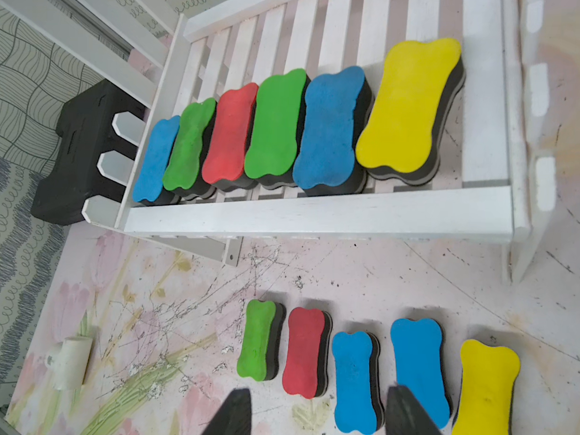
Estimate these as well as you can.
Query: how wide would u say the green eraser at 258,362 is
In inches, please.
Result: 1.5
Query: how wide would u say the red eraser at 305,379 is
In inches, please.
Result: 1.5
